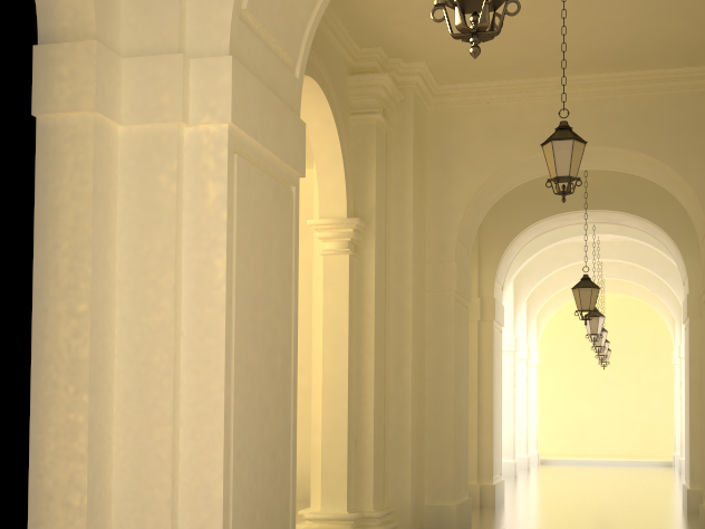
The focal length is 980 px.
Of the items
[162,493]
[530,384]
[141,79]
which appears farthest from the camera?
[530,384]

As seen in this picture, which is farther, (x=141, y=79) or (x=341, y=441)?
(x=341, y=441)

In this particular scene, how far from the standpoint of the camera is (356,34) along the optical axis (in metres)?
12.9

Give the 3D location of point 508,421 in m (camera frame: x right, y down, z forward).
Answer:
(4.40, 4.42, 27.20)

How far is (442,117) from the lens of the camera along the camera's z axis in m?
14.9

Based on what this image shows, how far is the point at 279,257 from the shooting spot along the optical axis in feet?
23.5

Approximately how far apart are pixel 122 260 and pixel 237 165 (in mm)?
952

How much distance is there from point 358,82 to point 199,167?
7.19m

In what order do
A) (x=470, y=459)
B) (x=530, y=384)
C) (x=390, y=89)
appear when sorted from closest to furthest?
(x=390, y=89) → (x=470, y=459) → (x=530, y=384)

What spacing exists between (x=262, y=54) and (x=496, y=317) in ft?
41.6

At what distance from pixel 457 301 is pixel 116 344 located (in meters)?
9.21

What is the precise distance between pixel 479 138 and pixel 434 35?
2.25m

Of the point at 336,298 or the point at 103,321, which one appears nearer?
the point at 103,321

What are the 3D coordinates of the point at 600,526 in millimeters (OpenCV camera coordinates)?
(3929, 4127, 14984)

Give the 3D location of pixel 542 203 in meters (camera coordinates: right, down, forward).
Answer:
(3.64, -1.15, 18.79)

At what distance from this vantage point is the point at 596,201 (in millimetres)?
18526

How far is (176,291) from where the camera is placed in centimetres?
618

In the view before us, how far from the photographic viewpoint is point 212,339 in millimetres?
6150

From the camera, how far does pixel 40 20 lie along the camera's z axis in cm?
632

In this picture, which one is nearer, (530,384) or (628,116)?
(628,116)

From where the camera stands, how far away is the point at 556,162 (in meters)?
10.6

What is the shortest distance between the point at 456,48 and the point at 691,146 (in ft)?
11.8

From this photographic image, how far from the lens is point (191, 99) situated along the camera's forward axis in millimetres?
6386
